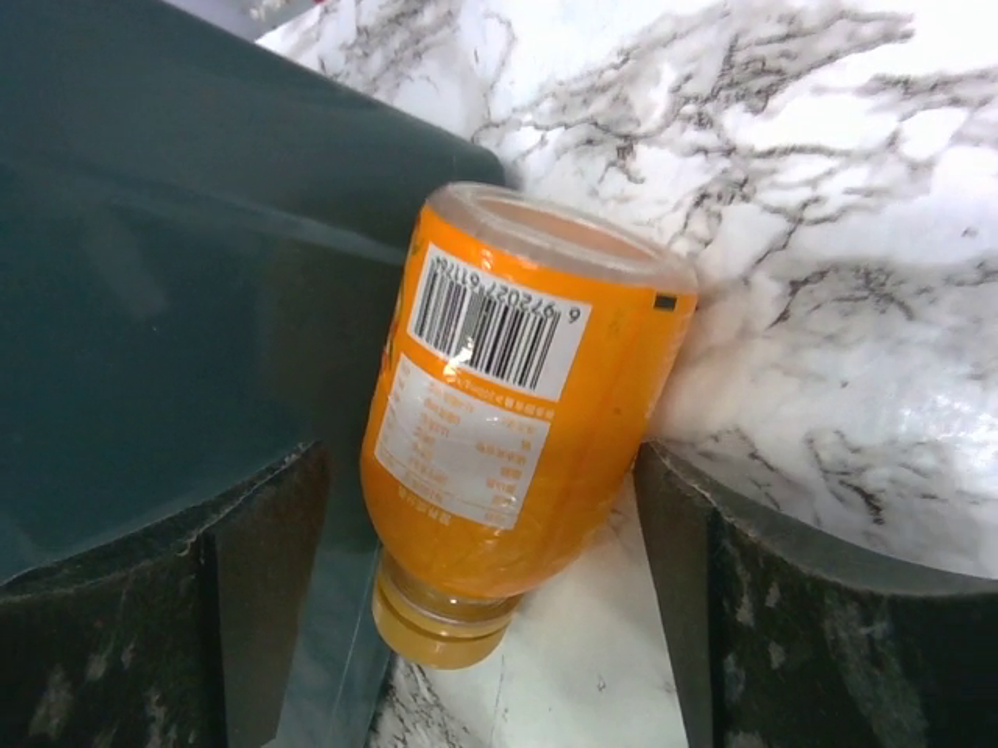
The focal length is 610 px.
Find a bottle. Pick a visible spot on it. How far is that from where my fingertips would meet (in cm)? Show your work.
Where the fingertips would meet: pixel (479, 458), depth ≈ 14.9 cm
Bottle: pixel (541, 320), depth ≈ 10.8 cm
Forward = object depth - fingertip depth = 10.8 - 14.9 = -4.1 cm
Right of the fingertips ≈ 1.3 cm
Down from the fingertips ≈ -3.0 cm
Distance = sqrt(forward^2 + right^2 + down^2) = sqrt((-4.1)^2 + 1.3^2 + (-3.0)^2) = 5.2 cm
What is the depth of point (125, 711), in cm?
7.1
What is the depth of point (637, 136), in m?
0.161
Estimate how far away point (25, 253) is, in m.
0.109
